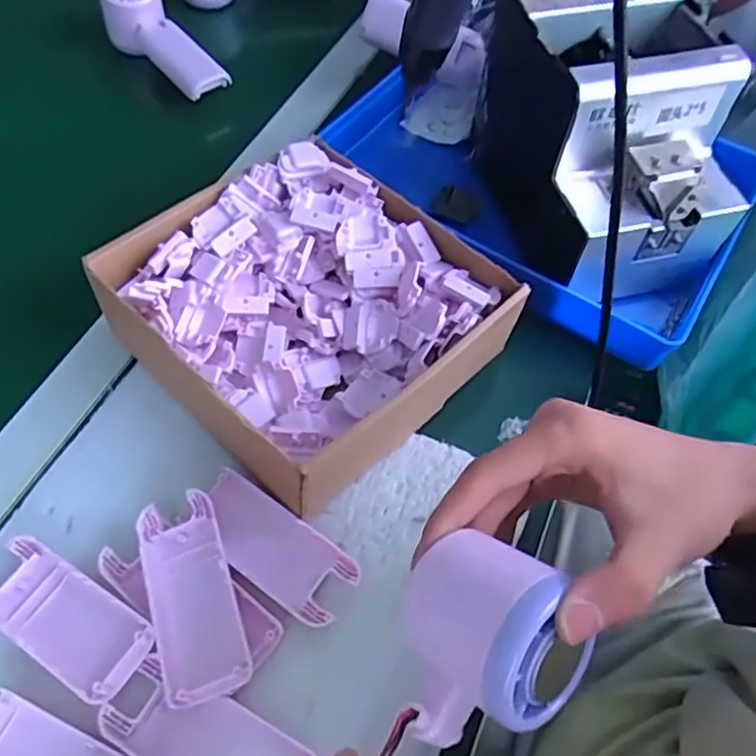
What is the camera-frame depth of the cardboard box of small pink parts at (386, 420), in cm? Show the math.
Edge pixels: (195, 194), (425, 424)
True span across the line of sight ≈ 21.2 cm
Apparent span = √((425 − 195)² + (424 − 194)²) = 325 px
Focal length ≈ 650 px
Depth = focal length × true span ÷ apparent span = 650 × 21.2 ÷ 325 = 42.4 cm
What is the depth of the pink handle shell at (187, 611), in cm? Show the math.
Edge pixels: (150, 505), (199, 703)
True span across the line of sight ≈ 10.8 cm
Apparent span = √((199 − 150)² + (703 − 505)²) = 204 px
Depth = focal length × true span ÷ apparent span = 650 × 10.8 ÷ 204 = 34.4 cm
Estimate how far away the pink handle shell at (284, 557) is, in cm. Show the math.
Edge pixels: (216, 482), (356, 584)
True span across the line of sight ≈ 9.8 cm
Apparent span = √((356 − 216)² + (584 − 482)²) = 173 px
Depth = focal length × true span ÷ apparent span = 650 × 9.8 ÷ 173 = 36.8 cm
